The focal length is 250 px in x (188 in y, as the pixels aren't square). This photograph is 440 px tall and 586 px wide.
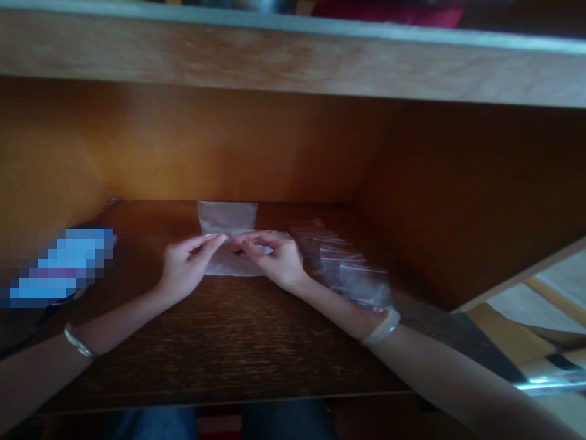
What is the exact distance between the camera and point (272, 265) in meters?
0.315

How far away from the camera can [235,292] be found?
337mm

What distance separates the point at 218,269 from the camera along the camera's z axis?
36.9cm

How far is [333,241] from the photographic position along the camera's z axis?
453 millimetres

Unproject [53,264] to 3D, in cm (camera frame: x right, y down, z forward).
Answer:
(-30.9, 7.7, 26.9)

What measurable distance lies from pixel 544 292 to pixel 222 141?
25.56 inches

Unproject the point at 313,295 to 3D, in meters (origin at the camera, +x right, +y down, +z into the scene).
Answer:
(0.024, 0.124, 0.312)

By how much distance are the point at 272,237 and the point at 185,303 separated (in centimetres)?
16.5

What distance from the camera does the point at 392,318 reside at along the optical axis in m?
0.289

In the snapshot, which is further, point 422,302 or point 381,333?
point 422,302

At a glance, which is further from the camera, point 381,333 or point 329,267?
point 329,267

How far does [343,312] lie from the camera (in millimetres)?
297

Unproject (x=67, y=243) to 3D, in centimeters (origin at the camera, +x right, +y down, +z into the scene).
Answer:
(-31.1, 4.2, 29.2)

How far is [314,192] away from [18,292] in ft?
1.773

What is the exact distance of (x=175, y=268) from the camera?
0.922 ft

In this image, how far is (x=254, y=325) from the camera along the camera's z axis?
11.73 inches

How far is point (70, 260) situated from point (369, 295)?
0.422 meters

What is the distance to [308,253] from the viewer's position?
433mm

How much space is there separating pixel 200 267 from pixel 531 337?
0.584m

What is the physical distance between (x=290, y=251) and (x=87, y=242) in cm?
29.5
